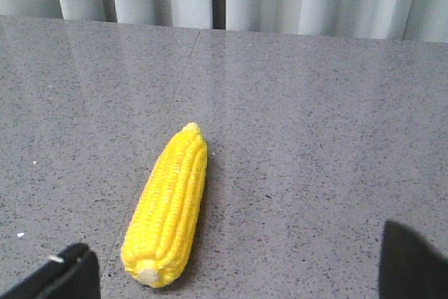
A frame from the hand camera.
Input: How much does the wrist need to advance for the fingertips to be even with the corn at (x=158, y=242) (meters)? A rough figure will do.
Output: The corn lies ahead of the gripper tips, along the gripper axis, by 0.17 metres.
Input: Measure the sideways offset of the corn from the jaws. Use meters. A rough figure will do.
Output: The left/right displacement of the corn relative to the tool tip is 0.06 metres left.
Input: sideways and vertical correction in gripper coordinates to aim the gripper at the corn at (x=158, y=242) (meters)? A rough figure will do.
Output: In the gripper frame, pointing the fingers straight at the corn at (x=158, y=242) calls for a shift of 0.06 metres left and 0.10 metres down.
